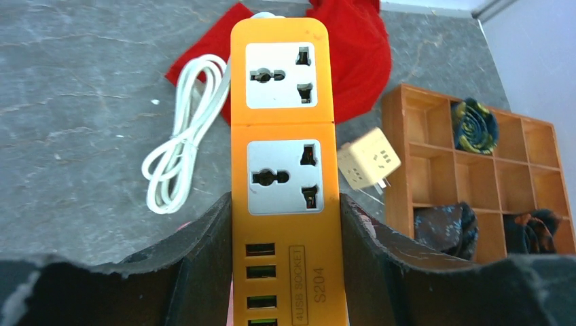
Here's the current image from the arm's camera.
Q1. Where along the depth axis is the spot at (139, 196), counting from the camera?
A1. ~311 mm.

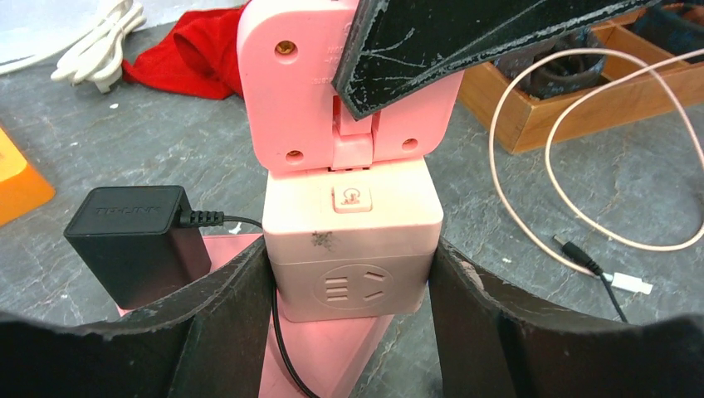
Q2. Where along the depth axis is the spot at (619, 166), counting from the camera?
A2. ~295 mm.

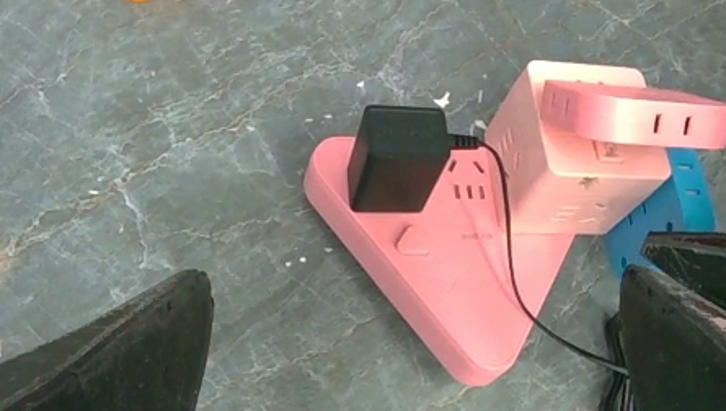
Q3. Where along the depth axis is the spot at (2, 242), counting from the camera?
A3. ~327 mm.

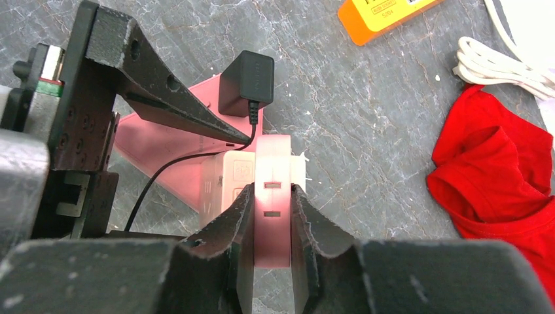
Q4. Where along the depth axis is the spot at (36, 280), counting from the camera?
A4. ~31 mm.

